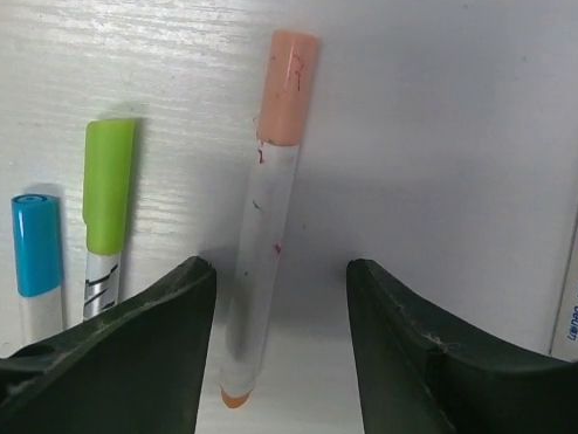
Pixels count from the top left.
> Depth to the spot at 152,371, please.
3.2 inches
> From the camera, how far is the spot at 41,427?
2.0 inches
> Range to the spot at 359,422?
6.8 inches
